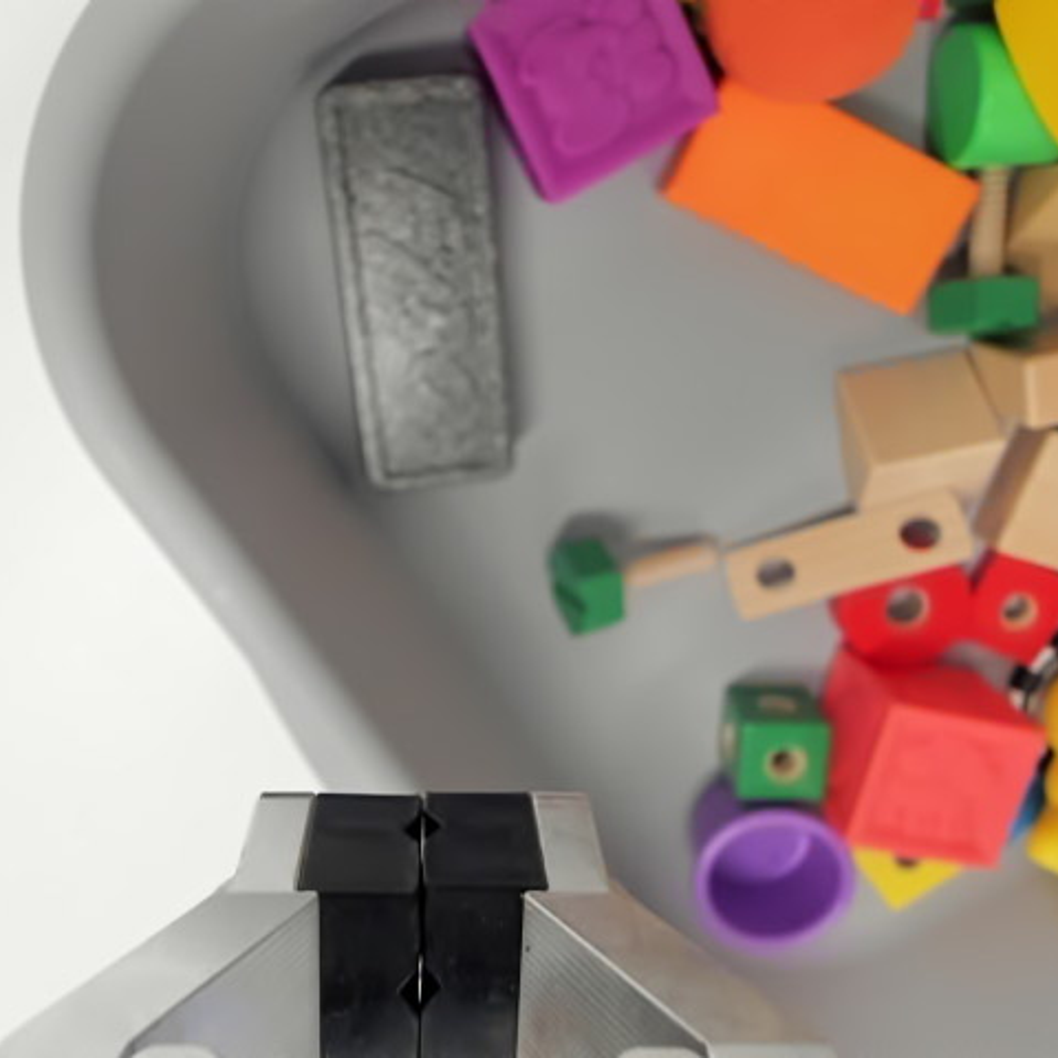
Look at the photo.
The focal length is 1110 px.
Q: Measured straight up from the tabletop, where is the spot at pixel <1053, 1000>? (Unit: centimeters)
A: 3.3 centimeters.
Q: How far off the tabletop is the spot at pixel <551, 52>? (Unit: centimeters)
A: 5.0 centimeters.
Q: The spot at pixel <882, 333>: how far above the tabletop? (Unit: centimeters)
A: 0.0 centimeters.
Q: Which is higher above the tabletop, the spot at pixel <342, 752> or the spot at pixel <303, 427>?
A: The spot at pixel <342, 752>.
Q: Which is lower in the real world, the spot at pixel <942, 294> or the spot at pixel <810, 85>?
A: The spot at pixel <942, 294>.
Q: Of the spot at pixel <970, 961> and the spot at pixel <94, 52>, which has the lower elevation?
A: The spot at pixel <970, 961>.
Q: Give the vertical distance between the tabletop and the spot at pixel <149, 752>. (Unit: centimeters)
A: 0.0 centimeters.
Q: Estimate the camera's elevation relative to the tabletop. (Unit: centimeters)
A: 39.0 centimeters.
